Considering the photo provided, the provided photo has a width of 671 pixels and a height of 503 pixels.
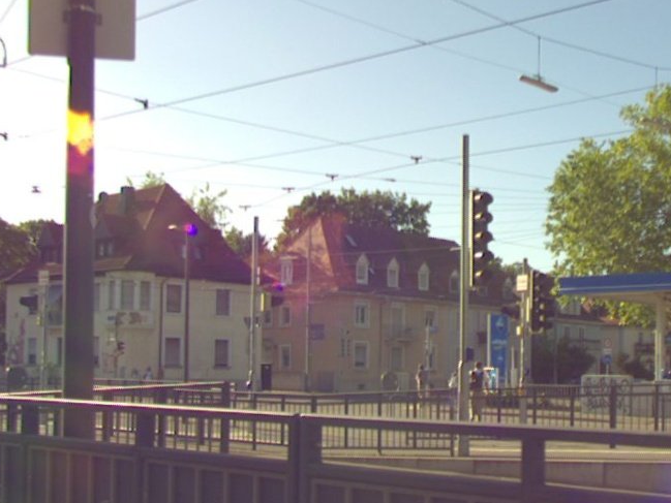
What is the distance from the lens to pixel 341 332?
76.9 metres

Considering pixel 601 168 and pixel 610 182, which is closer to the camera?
pixel 601 168

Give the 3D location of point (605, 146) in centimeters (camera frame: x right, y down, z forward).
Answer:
(1696, -635, 6481)

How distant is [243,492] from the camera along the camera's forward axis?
11764 mm

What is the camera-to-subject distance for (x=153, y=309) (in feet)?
212

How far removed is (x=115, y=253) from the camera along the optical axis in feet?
217

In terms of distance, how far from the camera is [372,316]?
261ft

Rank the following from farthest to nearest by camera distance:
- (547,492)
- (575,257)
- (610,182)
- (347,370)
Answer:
(347,370)
(610,182)
(575,257)
(547,492)

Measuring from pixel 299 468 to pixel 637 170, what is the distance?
47989mm

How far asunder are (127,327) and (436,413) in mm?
50289

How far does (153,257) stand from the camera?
66.0 meters

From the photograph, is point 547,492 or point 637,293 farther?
point 637,293

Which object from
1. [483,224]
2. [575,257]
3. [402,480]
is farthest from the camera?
[575,257]

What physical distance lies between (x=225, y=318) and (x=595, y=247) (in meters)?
25.9

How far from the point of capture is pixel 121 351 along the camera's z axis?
63.0 m

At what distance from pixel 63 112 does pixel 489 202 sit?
443 inches

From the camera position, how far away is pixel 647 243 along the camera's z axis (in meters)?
53.2

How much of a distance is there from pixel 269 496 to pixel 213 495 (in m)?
0.77

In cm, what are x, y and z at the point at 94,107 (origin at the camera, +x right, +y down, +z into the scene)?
(-89, -51, 391)

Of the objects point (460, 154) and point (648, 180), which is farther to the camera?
point (648, 180)

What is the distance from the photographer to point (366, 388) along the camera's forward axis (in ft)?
257

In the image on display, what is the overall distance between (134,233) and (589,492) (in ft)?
188

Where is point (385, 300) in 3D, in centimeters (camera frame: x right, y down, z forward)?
(391, 368, 7980)
